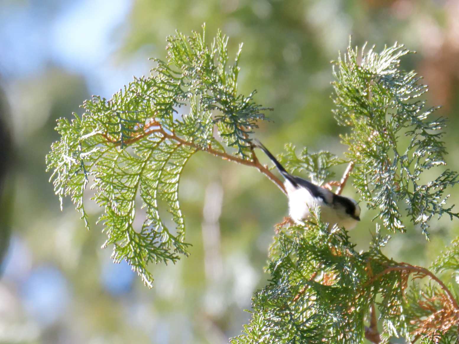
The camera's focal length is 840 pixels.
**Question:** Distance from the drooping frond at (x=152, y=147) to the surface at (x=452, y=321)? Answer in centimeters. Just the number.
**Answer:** 30.3

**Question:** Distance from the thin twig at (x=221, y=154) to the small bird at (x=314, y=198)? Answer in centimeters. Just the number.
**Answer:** 22.2

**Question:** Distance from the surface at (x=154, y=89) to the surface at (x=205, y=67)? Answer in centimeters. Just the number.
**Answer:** 4.8

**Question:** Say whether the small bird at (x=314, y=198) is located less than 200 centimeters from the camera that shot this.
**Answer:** Yes.

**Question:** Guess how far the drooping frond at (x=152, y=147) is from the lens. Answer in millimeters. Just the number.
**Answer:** 731

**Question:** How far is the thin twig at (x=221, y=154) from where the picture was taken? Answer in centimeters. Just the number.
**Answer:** 73.5

